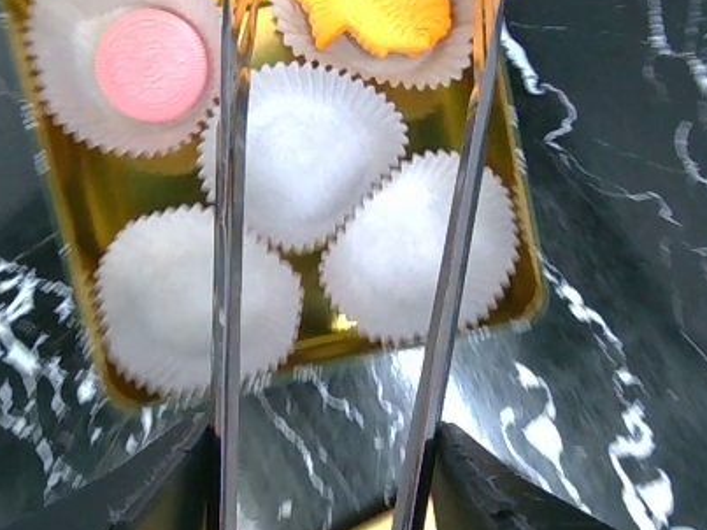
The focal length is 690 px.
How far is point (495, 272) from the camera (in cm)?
26.7
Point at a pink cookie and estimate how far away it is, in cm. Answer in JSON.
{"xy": [149, 60], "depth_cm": 27.1}
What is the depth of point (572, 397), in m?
0.310
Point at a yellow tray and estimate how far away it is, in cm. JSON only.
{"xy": [99, 192], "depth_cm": 27.4}
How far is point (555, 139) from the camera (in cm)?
29.7
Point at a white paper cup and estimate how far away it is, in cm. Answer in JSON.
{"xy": [325, 136], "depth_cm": 26.2}
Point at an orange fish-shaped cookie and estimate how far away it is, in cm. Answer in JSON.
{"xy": [388, 4], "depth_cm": 26.4}
